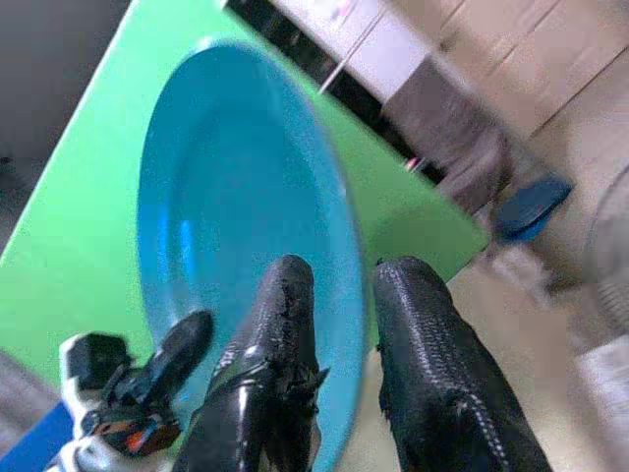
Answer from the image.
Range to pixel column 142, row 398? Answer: 27.2 cm
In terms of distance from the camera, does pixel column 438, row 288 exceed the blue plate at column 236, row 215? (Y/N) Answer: N
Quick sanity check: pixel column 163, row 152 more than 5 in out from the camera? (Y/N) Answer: Y
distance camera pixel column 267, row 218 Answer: 19.7 cm
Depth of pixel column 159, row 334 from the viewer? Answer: 30.9 cm
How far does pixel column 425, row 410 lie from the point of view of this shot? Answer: 5.9 cm
